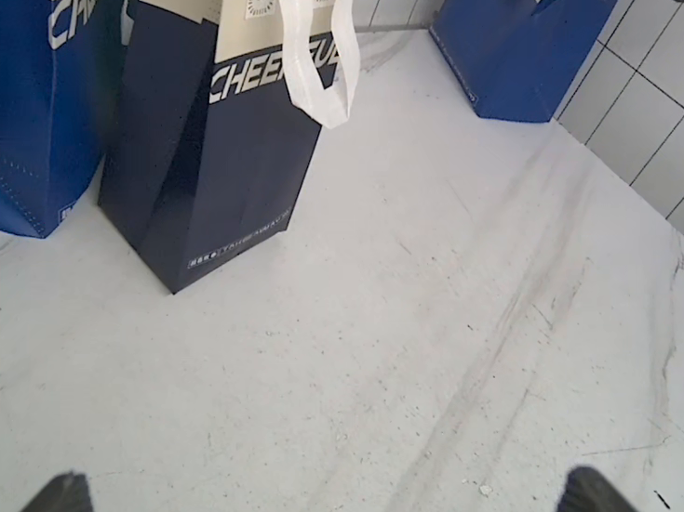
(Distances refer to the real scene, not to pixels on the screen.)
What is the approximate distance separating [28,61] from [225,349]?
0.221m

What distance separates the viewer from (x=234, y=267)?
495 mm

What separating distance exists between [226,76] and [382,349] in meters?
0.241

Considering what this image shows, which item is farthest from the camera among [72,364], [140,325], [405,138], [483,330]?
[405,138]

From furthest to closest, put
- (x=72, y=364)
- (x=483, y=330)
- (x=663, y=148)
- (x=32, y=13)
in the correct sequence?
(x=663, y=148) → (x=483, y=330) → (x=72, y=364) → (x=32, y=13)

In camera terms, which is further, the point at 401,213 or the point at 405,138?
the point at 405,138

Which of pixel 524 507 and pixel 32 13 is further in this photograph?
pixel 524 507

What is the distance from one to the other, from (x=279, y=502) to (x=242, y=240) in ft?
0.561

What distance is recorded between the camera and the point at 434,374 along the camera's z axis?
507mm

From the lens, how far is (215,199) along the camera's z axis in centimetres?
41.7

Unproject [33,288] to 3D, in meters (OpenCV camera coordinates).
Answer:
(-0.208, 0.019, 0.418)

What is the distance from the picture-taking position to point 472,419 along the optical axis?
494mm

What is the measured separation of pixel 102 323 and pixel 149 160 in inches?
4.21

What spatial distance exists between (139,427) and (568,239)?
47.5 cm

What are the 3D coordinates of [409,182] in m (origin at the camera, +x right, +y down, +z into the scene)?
(0.069, -0.074, 0.646)

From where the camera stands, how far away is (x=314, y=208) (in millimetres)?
570

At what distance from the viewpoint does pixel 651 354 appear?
2.025 feet

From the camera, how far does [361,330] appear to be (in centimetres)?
50.5

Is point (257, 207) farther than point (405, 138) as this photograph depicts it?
No

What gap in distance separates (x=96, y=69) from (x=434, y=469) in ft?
1.126

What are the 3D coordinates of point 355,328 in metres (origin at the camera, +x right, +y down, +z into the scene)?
(0.009, 0.049, 0.505)

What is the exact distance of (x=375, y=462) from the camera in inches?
17.44

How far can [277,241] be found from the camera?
529 millimetres
